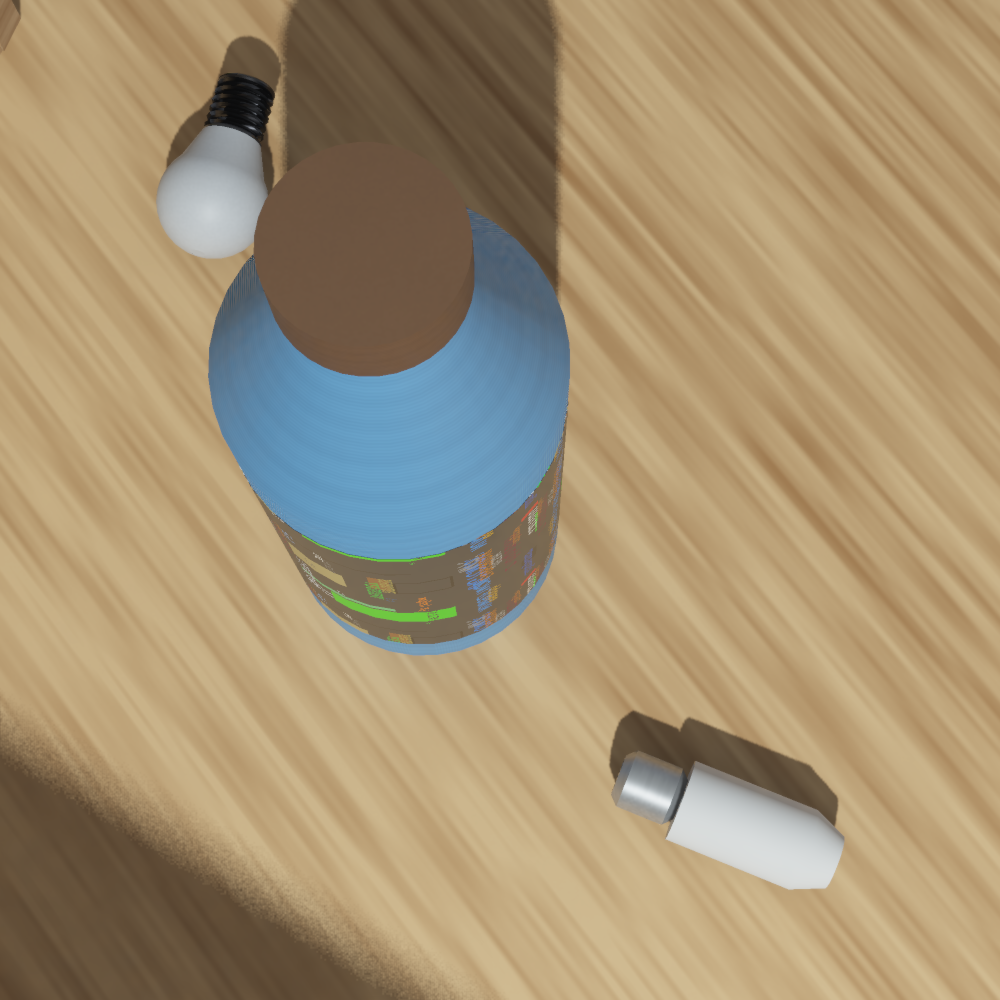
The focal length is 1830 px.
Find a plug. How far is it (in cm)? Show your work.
Pixel: (732, 821)
Opposite edges: (618, 775), (837, 863)
Size in pixels = sqrt((837 - 618)^2 + (863 - 775)^2) = 236 px
Actual size: about 4.8 cm
Depth = focal length * actual size / size in pixels = 1830 * 4.8 / 236 = 37.2 cm
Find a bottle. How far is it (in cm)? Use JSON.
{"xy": [396, 398], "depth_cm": 26.9}
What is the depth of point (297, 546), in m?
0.33
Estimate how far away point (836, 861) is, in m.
0.38
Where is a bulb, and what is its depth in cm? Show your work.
Pixel: (220, 173)
Opposite edges: (193, 254), (249, 75)
Size in pixels = sqrt((249 - 193)^2 + (254 - 75)^2) = 188 px
Actual size: about 4.4 cm
Depth = focal length * actual size / size in pixels = 1830 * 4.4 / 188 = 42.8 cm
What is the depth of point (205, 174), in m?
0.41
